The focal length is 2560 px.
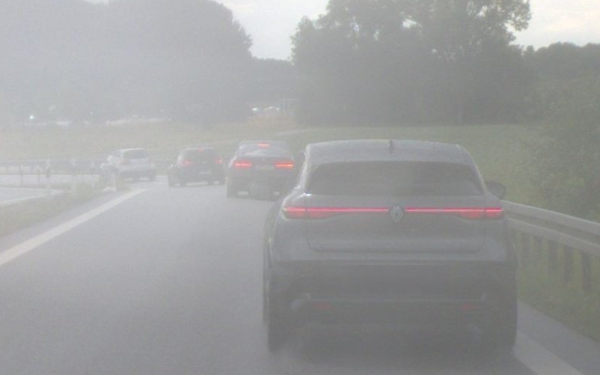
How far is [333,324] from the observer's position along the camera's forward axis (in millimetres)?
16822

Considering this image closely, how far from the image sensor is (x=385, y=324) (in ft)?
55.3

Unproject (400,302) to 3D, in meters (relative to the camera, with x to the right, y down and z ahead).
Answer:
(0.66, 0.75, 16.79)

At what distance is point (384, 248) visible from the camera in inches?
664

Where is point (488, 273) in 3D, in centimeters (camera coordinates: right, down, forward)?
(124, 56, 1684)

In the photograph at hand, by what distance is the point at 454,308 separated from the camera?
16870 millimetres

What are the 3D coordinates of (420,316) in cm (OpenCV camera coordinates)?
(79, 84, 1685)

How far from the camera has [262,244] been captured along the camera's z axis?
16.9 meters

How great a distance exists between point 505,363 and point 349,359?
3.34 ft

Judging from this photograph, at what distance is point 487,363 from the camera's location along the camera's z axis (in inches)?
662

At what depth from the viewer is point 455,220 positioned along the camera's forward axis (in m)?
16.9

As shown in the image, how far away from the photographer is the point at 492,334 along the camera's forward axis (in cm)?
1689

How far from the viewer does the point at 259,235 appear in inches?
657
